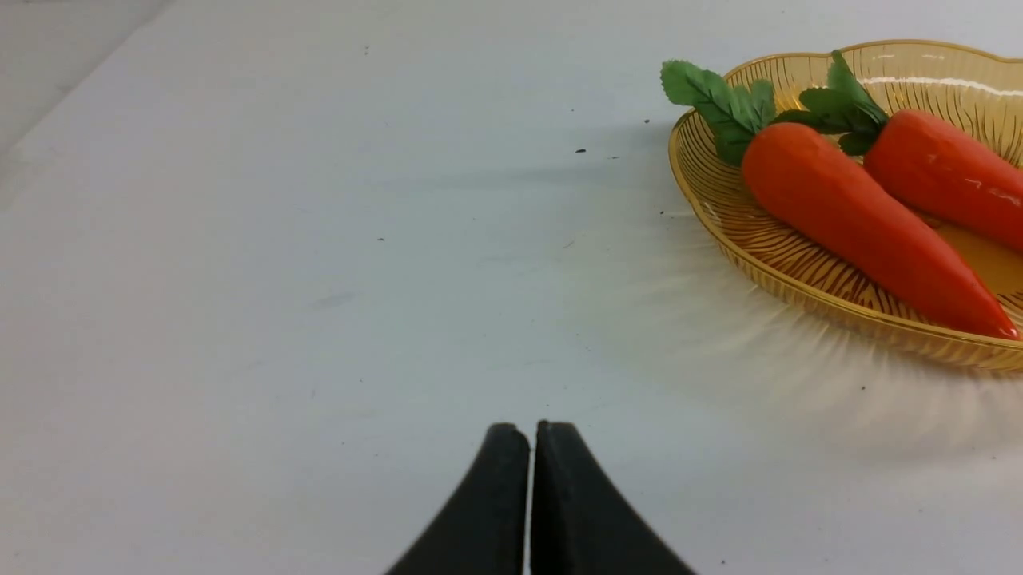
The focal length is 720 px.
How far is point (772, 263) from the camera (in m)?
0.33
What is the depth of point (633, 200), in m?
0.38
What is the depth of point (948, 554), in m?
0.23
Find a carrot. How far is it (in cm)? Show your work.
Position in the image: (815, 188)
Edge pixels: (810, 236), (866, 172)
Size in pixels = √((866 - 810)² + (236 - 172)²) = 85 px
Real size ≈ 3.6 cm
Depth = focal length · real size / size in pixels = 720 · 3.6 / 85 = 30.5 cm
